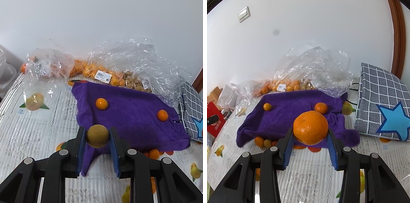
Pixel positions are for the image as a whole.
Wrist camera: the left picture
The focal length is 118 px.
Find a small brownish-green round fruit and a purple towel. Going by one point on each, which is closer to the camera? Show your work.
Small brownish-green round fruit: pixel (97, 136), depth ≈ 10.6 cm
Purple towel: pixel (129, 112), depth ≈ 35.4 cm
Depths: 10.6 < 35.4
Closer: small brownish-green round fruit
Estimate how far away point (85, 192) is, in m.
0.172
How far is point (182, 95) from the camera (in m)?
0.439
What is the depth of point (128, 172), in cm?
6.3
